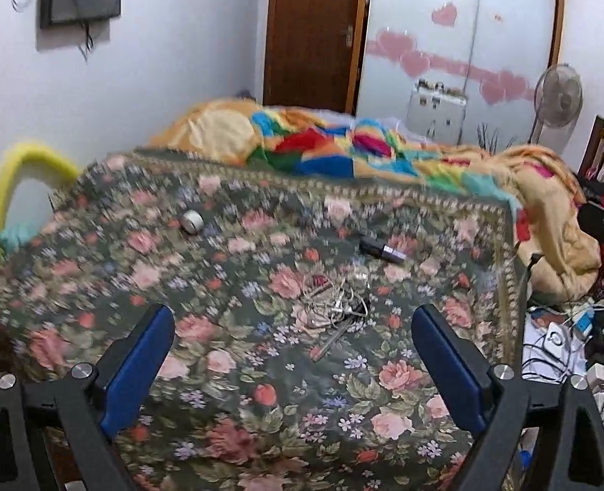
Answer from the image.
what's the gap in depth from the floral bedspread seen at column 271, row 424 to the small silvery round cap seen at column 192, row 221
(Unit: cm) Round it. 23 cm.
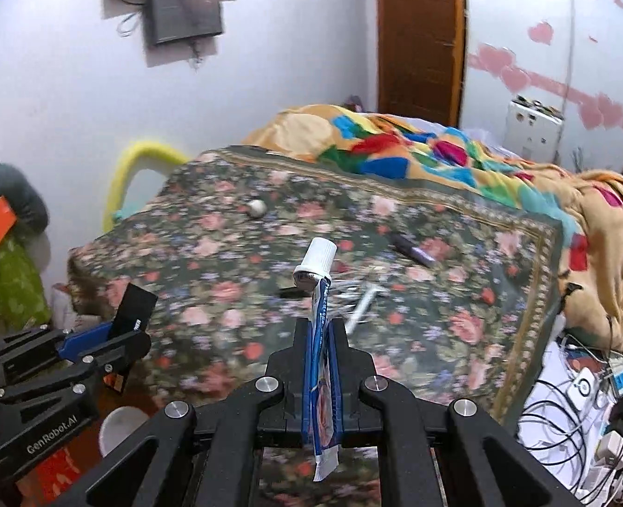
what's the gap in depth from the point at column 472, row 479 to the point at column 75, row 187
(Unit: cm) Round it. 83 cm.
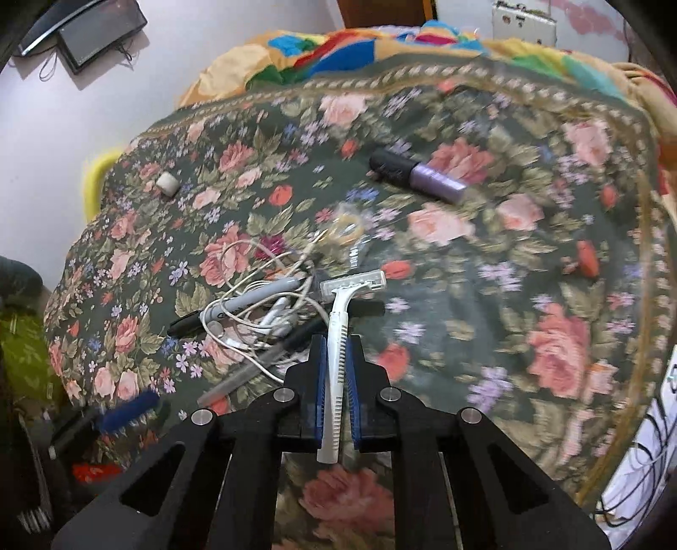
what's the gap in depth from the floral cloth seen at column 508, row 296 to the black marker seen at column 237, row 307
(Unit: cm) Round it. 4 cm.
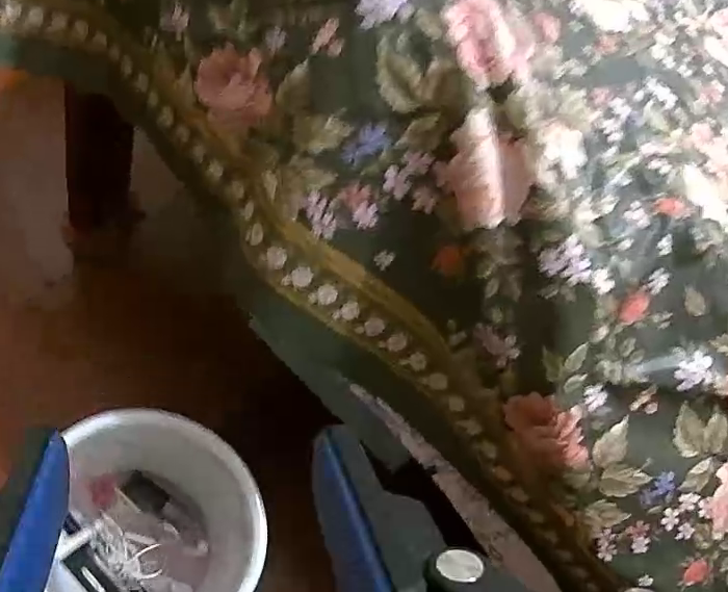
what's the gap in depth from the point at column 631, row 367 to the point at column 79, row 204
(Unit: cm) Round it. 31 cm.
